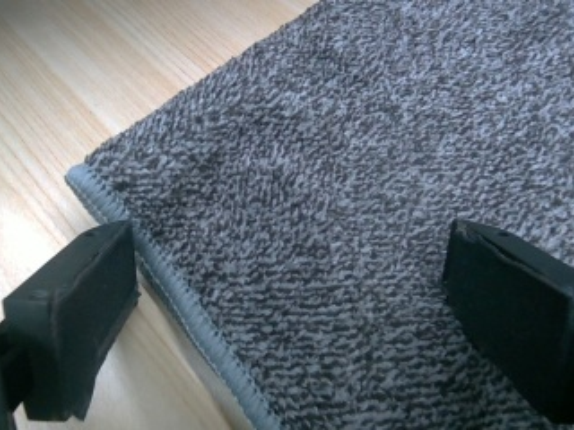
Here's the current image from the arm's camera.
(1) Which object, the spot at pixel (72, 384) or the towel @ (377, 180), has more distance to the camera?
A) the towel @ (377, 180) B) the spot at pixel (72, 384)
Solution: A
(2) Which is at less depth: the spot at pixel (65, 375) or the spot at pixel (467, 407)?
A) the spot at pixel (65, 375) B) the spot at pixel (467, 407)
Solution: A
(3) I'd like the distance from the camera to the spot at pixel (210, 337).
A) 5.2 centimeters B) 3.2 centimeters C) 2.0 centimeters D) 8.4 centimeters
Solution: D
